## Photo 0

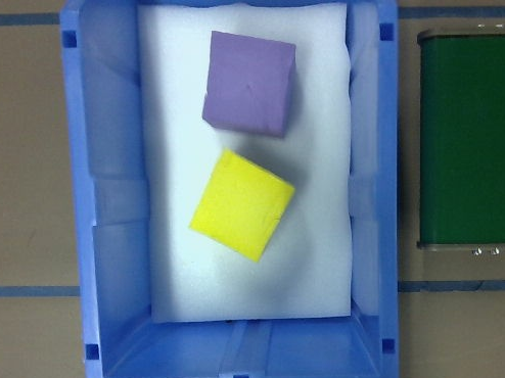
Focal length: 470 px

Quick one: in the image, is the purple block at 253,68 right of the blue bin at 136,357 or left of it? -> right
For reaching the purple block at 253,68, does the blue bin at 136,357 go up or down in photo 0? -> up
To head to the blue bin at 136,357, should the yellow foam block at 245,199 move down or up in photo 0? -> down
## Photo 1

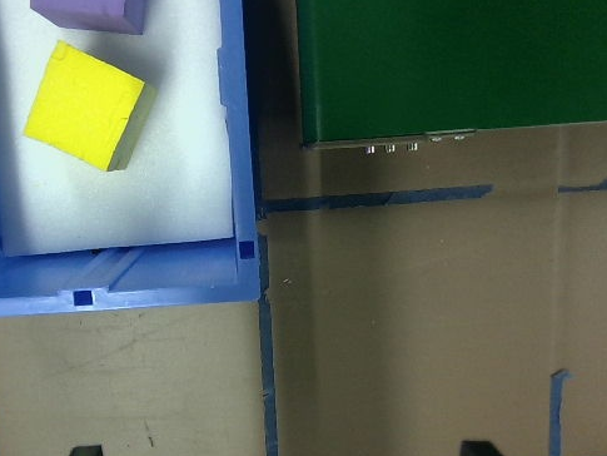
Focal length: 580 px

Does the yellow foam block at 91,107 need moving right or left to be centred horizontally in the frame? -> right
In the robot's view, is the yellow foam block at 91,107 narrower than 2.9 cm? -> no
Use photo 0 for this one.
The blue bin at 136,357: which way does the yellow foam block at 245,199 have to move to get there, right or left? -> left
